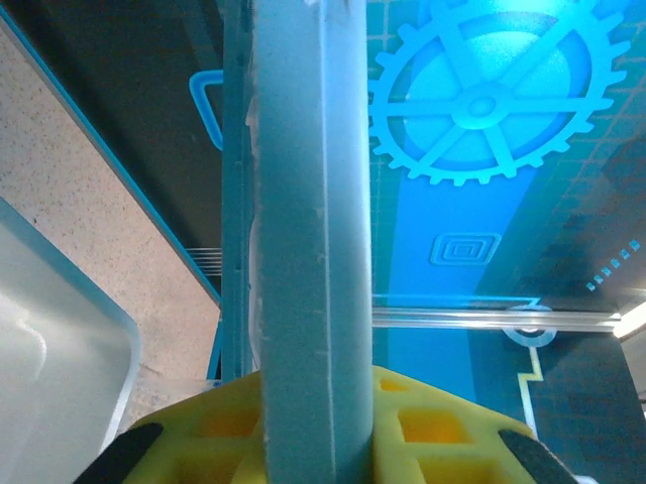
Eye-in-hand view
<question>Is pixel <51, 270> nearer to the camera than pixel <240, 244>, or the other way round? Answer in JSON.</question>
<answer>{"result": "pixel <240, 244>"}</answer>
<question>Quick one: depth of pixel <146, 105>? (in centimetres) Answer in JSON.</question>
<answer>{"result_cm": 48.9}</answer>
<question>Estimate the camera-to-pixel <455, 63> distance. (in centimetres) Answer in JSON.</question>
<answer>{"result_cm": 41.9}</answer>
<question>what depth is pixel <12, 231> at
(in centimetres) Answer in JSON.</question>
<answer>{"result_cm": 19.8}</answer>
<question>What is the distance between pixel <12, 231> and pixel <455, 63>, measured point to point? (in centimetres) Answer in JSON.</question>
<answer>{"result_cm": 41.8}</answer>
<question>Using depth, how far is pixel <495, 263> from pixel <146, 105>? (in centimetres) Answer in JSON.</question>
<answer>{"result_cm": 66.3}</answer>
